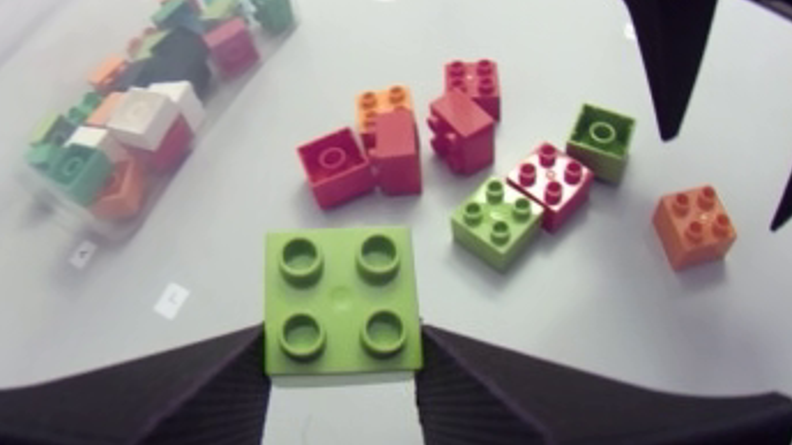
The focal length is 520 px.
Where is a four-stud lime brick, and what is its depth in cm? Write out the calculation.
Pixel: (339, 298)
Endpoints: (264, 304), (418, 299)
Span in pixels = √((418 − 264)² + (304 − 299)²) = 154 px
Physical span ≈ 3.0 cm
Distance = focal length × physical span ÷ span in pixels = 520 × 3.0 ÷ 154 = 10.1 cm
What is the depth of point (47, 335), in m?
0.269
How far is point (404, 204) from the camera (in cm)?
26.9
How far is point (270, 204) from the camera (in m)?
0.290
